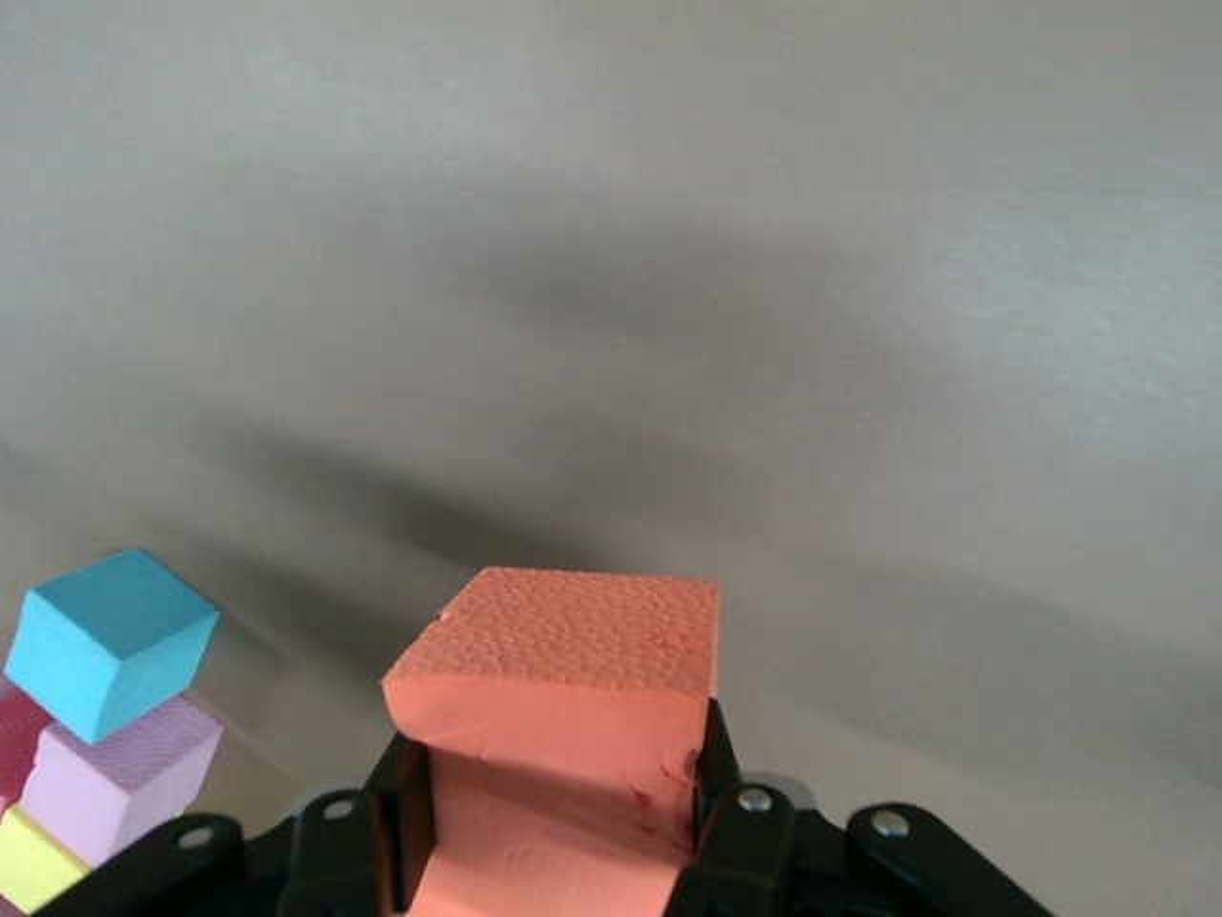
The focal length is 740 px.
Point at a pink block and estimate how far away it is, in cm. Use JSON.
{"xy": [104, 793], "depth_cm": 37.1}
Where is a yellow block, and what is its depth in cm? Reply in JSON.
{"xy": [41, 868], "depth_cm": 39.4}
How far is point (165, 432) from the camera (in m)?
0.38
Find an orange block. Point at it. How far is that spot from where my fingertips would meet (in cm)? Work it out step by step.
Where the fingertips would meet: pixel (567, 730), depth ≈ 16.4 cm
Orange block: pixel (558, 688), depth ≈ 12.6 cm
Ahead = object depth − fingertip depth = 12.6 − 16.4 = -3.8 cm
Right of the fingertips ≈ 0.1 cm
Down from the fingertips ≈ -2.1 cm
Straight-line distance = √(ahead² + right² + down²) = √((-3.8)² + 0.1² + (-2.1)²) = 4.3 cm
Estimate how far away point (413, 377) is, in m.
0.33
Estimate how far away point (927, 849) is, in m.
0.10
